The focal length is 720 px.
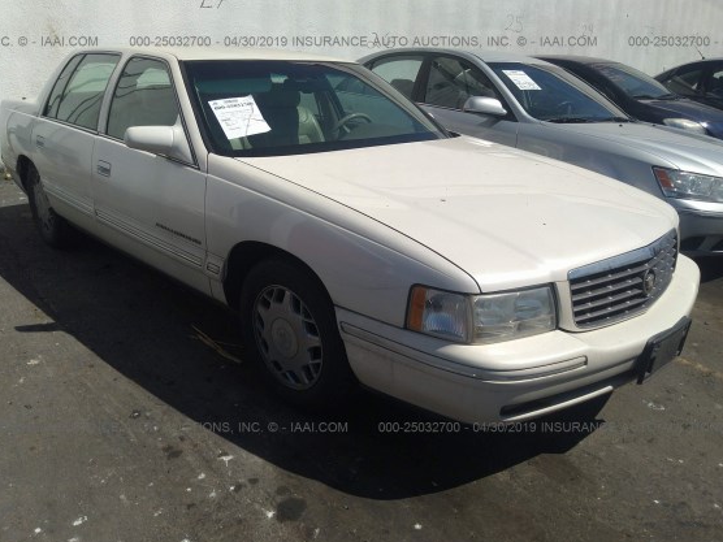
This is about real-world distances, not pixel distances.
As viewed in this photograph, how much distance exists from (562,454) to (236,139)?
209 centimetres

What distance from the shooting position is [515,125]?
5.65 metres

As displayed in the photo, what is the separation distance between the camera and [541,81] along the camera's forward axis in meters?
6.14

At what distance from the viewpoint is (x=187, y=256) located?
3607 millimetres

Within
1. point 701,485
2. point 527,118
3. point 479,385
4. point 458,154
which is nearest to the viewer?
point 479,385

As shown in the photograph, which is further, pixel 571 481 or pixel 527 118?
pixel 527 118

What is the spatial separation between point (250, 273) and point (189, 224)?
1.54 feet

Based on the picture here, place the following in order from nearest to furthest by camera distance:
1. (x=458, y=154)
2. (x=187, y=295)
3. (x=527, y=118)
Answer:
(x=458, y=154) → (x=187, y=295) → (x=527, y=118)

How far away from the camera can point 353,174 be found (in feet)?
10.6

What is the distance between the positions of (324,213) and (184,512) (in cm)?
125

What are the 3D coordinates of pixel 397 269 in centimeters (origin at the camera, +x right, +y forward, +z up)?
(13, 261, 0)

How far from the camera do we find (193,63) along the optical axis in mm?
3839

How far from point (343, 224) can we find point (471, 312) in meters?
0.63

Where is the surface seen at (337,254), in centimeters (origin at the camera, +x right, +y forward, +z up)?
(-9, 279, 7)

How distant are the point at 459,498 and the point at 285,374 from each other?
989mm

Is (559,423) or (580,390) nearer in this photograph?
(580,390)

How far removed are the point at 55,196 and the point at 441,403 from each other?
3.41 metres

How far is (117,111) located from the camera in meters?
4.26

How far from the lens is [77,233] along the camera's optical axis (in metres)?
5.29

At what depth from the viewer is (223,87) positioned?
3.73 m

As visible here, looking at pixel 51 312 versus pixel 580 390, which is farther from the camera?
pixel 51 312

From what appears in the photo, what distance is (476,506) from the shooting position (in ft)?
9.08

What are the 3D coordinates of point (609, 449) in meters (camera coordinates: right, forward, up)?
(1.09, 3.16, -0.78)
